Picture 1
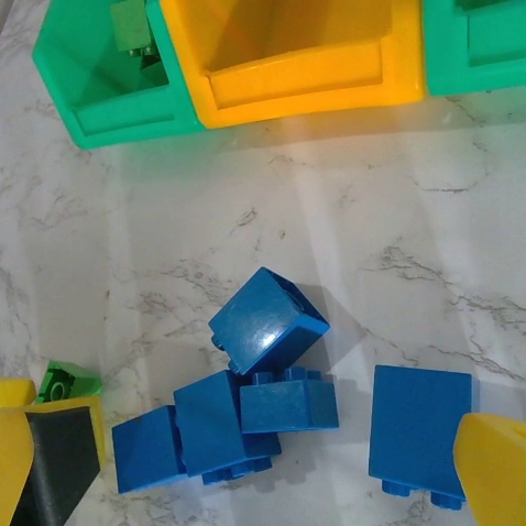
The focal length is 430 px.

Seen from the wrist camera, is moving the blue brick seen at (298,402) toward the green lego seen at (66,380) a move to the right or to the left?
Left
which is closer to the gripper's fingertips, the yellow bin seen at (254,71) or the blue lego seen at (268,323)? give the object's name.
The blue lego
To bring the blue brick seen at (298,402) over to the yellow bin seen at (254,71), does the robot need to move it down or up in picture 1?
Up
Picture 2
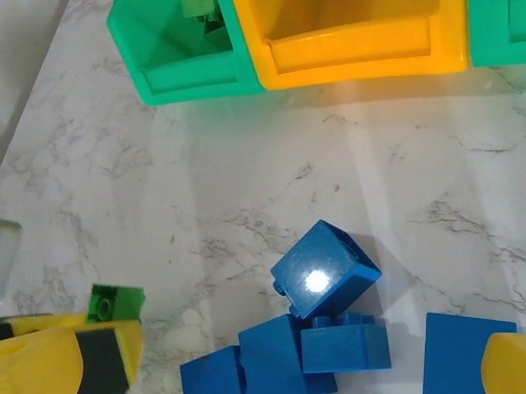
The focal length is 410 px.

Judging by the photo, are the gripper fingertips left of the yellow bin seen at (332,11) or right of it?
Left
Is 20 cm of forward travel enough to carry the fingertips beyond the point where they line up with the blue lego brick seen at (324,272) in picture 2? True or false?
True
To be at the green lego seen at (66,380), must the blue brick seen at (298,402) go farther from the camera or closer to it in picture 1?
Farther
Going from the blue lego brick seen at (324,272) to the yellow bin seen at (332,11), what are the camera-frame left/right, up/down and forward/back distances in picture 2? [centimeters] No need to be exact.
Right 1 cm, up 16 cm, forward 8 cm
